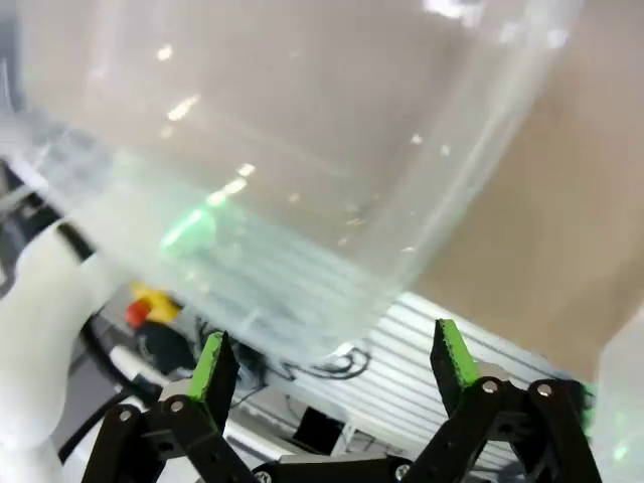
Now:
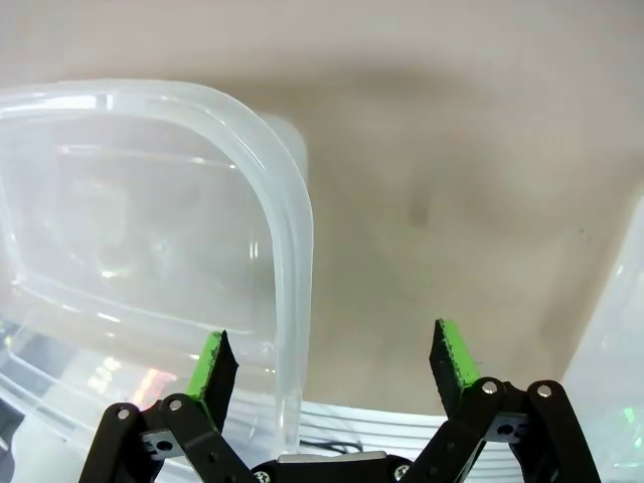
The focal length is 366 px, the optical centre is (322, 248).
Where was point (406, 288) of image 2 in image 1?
[529, 173]
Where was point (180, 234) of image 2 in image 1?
[323, 45]
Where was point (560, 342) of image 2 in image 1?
[630, 294]
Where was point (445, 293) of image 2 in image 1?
[560, 193]
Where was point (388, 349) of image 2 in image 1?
[485, 233]
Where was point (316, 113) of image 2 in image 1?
out of view
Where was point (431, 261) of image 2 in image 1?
[561, 155]
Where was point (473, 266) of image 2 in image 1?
[593, 177]
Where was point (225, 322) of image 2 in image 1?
[331, 152]
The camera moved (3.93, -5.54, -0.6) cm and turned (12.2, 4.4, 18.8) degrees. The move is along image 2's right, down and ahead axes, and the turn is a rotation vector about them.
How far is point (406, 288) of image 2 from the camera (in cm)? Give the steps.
Match in image 1: (529, 173)
Lens distortion: too large to triangulate
Depth ~ 19.2 cm
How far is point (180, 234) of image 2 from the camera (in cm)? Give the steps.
Match in image 1: (323, 45)
Lens distortion: too large to triangulate
Depth ~ 20.2 cm
